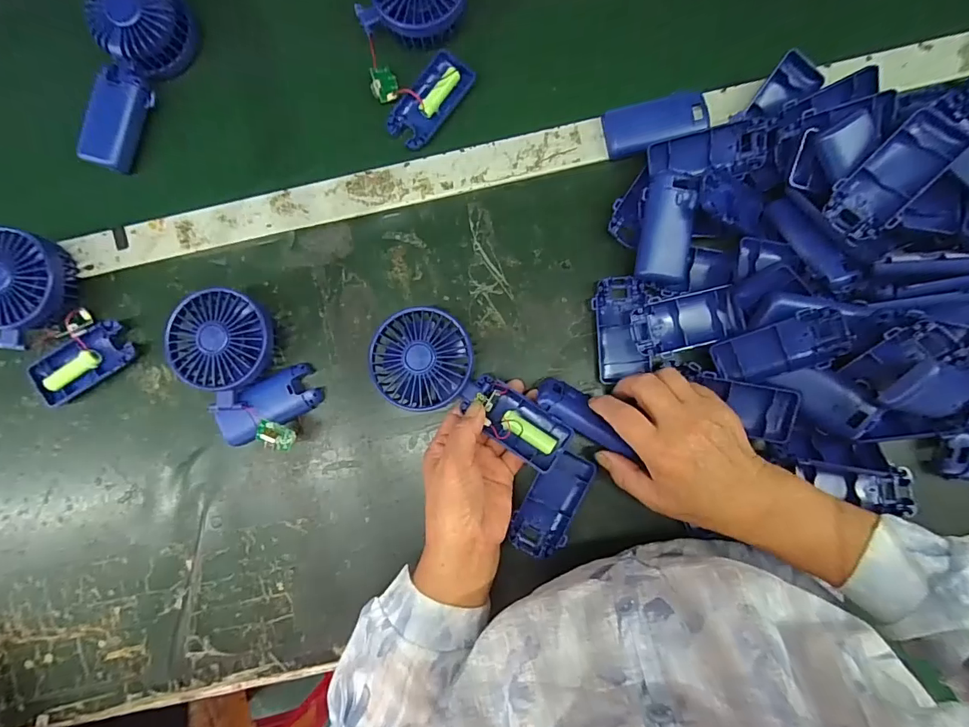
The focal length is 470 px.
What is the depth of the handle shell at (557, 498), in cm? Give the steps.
Edge pixels: (571, 453), (529, 555)
Real size: about 9.8 cm
Size in the image = sqrt((571 - 529)^2 + (555 - 453)^2) = 110 px
Distance = focal length * real size / size in the image = 470 * 9.8 / 110 = 41.9 cm
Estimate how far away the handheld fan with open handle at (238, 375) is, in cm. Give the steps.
Edge pixels: (177, 307), (293, 441)
Real size: about 15.9 cm
Size in the image = sqrt((293 - 177)^2 + (441 - 307)^2) = 177 px
Distance = focal length * real size / size in the image = 470 * 15.9 / 177 = 42.2 cm
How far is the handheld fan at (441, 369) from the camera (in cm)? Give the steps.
Edge pixels: (390, 316), (545, 470)
Real size: about 18.8 cm
Size in the image = sqrt((545 - 390)^2 + (470 - 316)^2) = 218 px
Distance = focal length * real size / size in the image = 470 * 18.8 / 218 = 40.5 cm
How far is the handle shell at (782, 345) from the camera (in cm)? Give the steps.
Edge pixels: (715, 366), (849, 327)
Real size: about 11.2 cm
Size in the image = sqrt((849 - 715)^2 + (366 - 327)^2) = 140 px
Distance = focal length * real size / size in the image = 470 * 11.2 / 140 = 37.6 cm
